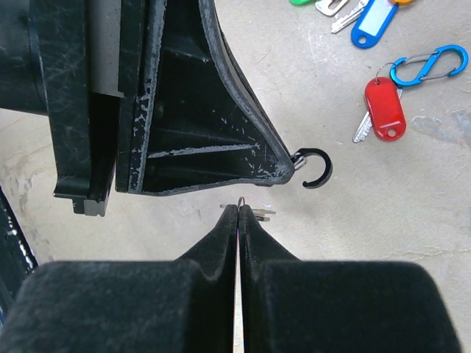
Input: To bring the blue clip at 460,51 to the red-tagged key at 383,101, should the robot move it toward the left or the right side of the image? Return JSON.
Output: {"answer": "left"}
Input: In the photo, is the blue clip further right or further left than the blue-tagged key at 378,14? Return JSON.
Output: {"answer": "right"}
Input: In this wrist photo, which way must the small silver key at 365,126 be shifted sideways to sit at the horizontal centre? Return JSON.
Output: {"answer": "left"}
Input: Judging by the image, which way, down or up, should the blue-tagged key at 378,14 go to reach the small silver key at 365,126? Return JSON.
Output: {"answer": "down"}
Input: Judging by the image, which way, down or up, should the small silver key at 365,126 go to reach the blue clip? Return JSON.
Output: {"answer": "up"}
